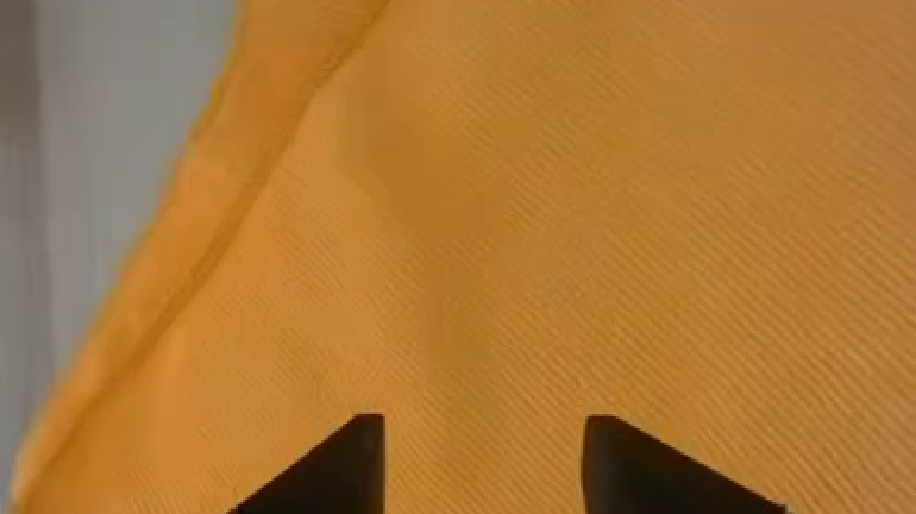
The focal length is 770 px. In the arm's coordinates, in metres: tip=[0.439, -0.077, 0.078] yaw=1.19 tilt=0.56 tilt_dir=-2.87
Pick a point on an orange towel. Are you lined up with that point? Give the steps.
Orange towel: pixel (662, 201)
Spot straight below the gripper: (585, 435)
Error right in the image ~ 0.019 m
Error up in the image ~ 0.052 m
Image right, in the arm's axes = (cos(yaw), sin(yaw)) = (cos(1.19), sin(1.19)) = (0.372, 0.928)
Image up, in the arm's axes = (-sin(yaw), cos(yaw)) = (-0.928, 0.372)
Move = error right * image right + error up * image up = 0.019 * (0.372, 0.928) + 0.052 * (-0.928, 0.372) = (-0.041, 0.037) m
New position = tip + move = (0.439, -0.077) + (-0.041, 0.037) = (0.398, -0.040) m
Distance to move = sqrt((-0.041)**2 + 0.037**2) = 0.055 m
Lined up (within 0.02 m)? 0.055 >= 0.02, so no
